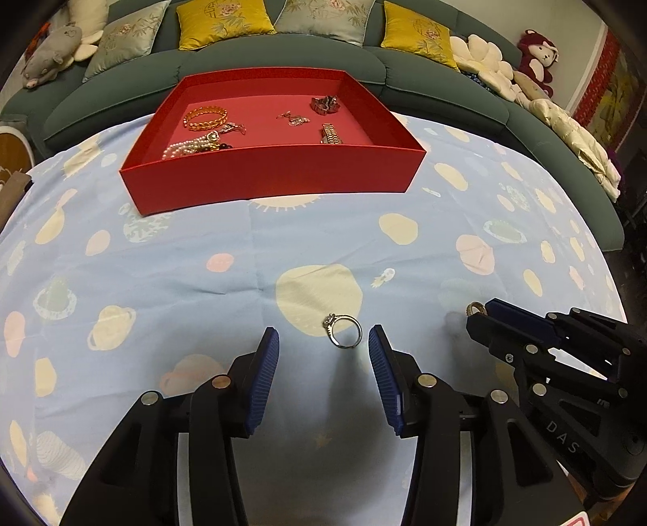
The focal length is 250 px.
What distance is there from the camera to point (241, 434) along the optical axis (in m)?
0.065

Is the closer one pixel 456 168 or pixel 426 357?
pixel 426 357

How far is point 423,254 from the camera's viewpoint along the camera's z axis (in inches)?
7.30

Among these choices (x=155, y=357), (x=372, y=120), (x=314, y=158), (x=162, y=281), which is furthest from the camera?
(x=372, y=120)

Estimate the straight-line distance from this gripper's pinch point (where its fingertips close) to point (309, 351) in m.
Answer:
0.014

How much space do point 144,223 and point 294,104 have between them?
254 millimetres

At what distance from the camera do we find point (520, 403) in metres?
0.071

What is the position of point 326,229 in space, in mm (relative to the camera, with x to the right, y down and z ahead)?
(2, -31, 182)

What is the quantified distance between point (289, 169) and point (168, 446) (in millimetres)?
176

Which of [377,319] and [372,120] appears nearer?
[377,319]

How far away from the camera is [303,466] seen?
0.102 m

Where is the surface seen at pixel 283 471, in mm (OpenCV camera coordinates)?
(-22, 104, 99)

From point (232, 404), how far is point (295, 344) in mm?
69

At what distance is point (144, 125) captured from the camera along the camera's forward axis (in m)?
0.237

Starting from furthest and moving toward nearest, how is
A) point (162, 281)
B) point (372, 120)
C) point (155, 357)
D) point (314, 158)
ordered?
point (372, 120)
point (314, 158)
point (162, 281)
point (155, 357)

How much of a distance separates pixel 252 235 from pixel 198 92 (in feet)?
0.921

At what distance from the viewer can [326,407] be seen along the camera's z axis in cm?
12.1

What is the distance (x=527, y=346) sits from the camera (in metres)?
0.089

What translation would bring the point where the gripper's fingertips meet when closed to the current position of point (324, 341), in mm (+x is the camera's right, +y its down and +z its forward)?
(0, 5, 10)

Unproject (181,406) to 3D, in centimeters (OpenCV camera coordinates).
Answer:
(-5.1, 4.8, 6.9)

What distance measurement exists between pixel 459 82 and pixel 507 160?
73.3 centimetres

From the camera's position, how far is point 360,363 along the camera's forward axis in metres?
0.137

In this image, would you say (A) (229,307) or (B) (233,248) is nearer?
(A) (229,307)

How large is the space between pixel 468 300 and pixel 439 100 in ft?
3.056

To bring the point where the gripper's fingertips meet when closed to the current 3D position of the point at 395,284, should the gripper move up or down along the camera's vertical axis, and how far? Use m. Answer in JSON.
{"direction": "up", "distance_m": 0.026}

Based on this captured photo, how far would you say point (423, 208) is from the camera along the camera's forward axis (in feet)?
0.701

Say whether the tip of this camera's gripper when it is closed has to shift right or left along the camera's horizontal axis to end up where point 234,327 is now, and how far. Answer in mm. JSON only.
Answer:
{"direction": "left", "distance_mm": 52}
